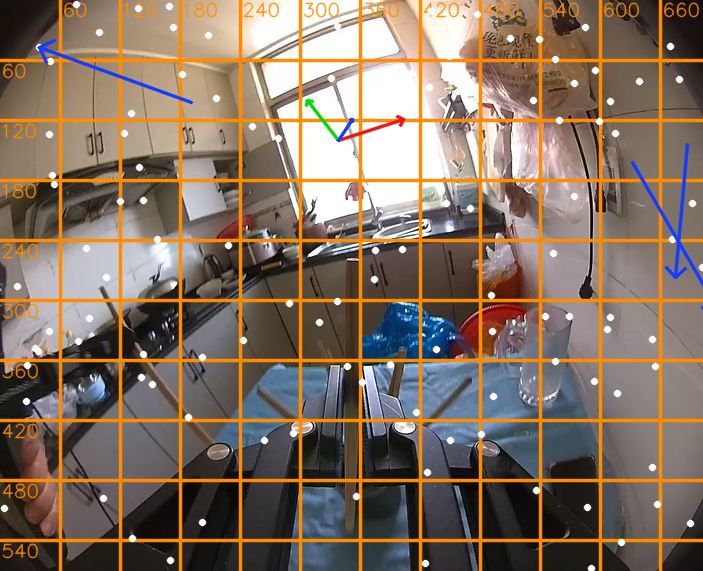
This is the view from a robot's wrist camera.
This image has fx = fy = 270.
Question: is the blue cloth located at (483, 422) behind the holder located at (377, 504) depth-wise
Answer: yep

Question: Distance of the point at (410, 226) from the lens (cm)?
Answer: 155.8 centimetres

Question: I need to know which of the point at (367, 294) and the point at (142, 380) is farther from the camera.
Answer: the point at (367, 294)

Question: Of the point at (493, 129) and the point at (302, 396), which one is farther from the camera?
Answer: the point at (493, 129)

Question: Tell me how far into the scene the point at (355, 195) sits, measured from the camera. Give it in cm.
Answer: 161.7 centimetres

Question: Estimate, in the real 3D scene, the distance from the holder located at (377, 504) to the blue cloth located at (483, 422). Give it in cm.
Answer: 22.2 centimetres

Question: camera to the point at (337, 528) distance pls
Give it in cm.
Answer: 27.2 centimetres

